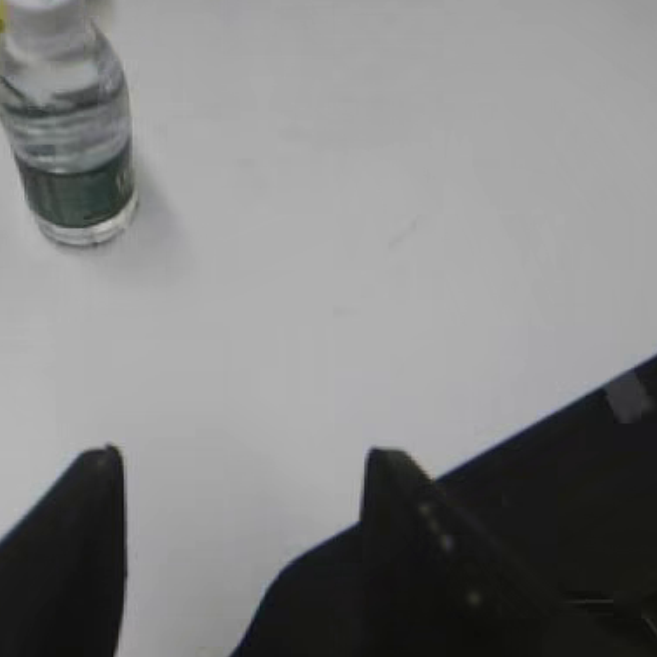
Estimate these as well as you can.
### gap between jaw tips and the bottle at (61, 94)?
261mm

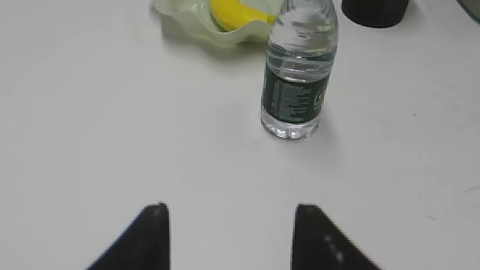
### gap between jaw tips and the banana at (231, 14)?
442mm

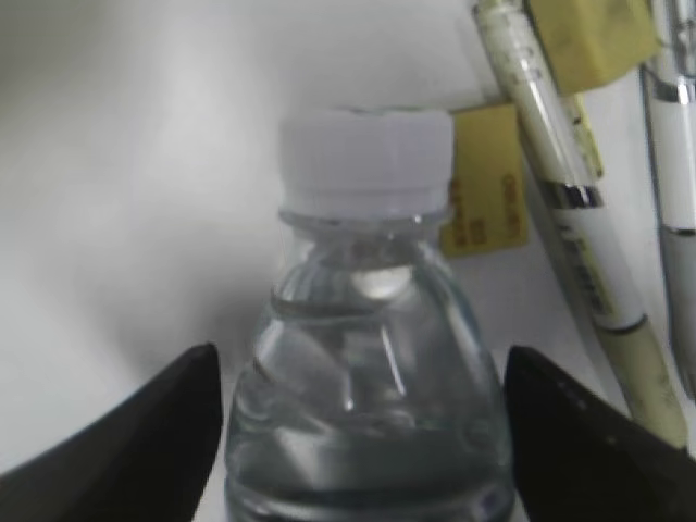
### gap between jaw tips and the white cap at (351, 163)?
52mm

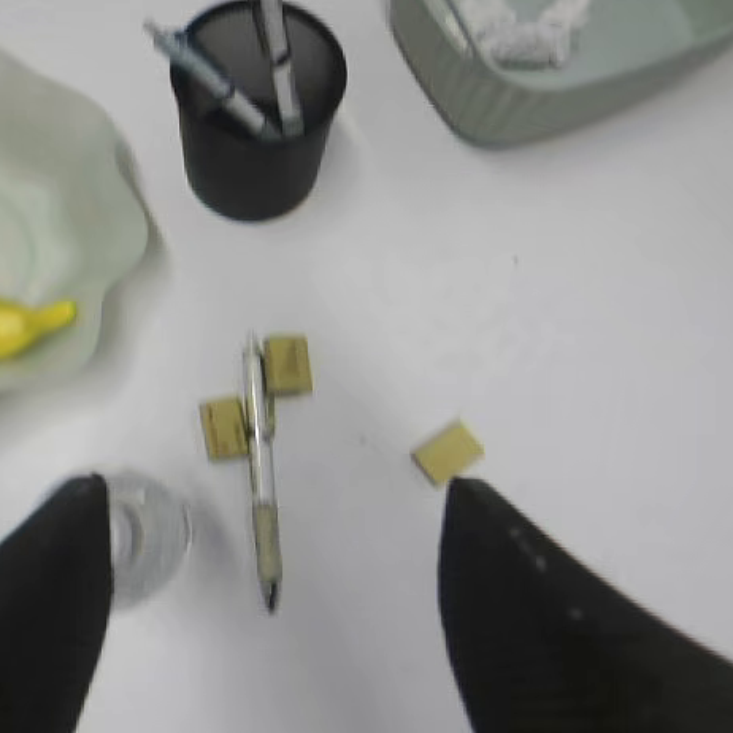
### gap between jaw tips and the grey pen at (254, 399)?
293mm

